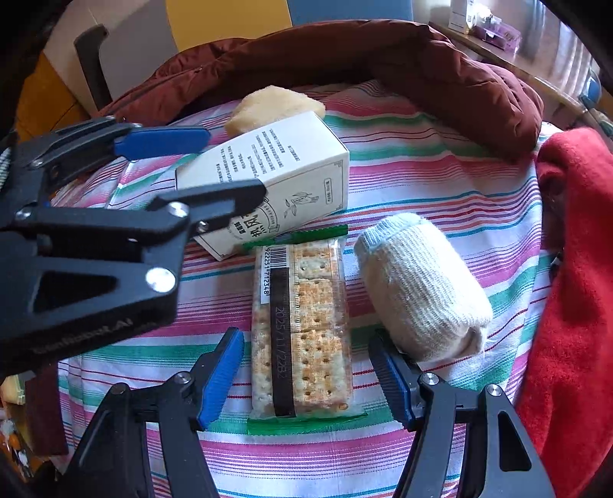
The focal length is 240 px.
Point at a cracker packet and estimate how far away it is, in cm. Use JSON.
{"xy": [301, 339], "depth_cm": 10.9}
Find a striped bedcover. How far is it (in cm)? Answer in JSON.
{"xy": [409, 163], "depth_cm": 16.1}
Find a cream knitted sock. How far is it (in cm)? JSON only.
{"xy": [435, 310], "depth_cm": 8.3}
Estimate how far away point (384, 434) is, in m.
0.099
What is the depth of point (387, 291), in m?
0.096
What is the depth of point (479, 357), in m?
0.103
